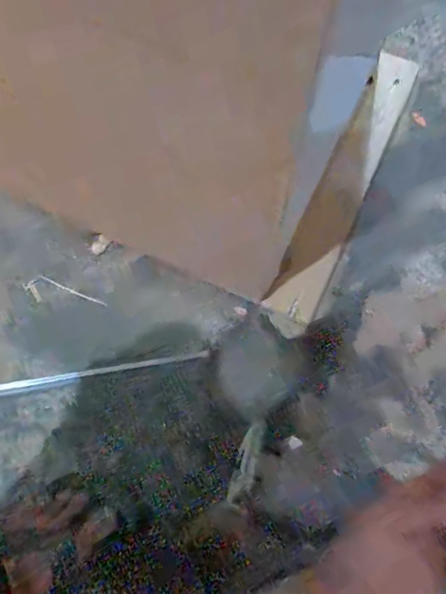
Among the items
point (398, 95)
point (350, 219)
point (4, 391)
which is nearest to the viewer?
point (4, 391)

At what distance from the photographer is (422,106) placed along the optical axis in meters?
0.728

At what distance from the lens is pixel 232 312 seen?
2.022 ft

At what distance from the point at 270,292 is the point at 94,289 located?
0.839 ft

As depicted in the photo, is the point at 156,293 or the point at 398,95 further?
the point at 398,95

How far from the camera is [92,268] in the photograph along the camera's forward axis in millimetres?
644

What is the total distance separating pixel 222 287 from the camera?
628 mm

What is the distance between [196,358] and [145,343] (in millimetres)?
81

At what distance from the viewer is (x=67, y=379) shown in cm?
58.5

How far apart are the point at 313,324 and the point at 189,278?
7.36 inches

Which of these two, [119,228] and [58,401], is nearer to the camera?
[58,401]

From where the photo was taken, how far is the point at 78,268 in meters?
0.644

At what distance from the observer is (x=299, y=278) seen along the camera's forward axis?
618 mm

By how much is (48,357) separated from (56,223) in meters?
0.194

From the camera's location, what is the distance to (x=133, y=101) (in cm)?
60.4

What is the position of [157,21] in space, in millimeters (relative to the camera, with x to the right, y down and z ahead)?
(-72, -303, 486)

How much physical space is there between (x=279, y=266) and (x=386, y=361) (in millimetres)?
192

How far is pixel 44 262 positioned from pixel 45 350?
127 millimetres

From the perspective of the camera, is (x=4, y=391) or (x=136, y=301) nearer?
(x=4, y=391)

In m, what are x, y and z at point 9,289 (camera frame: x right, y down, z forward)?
(-0.306, -0.010, 0.633)

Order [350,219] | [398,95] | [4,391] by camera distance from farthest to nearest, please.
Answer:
1. [398,95]
2. [350,219]
3. [4,391]

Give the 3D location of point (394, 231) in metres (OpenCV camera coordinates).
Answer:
(0.247, -0.095, 0.637)

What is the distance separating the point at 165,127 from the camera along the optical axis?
1.982ft
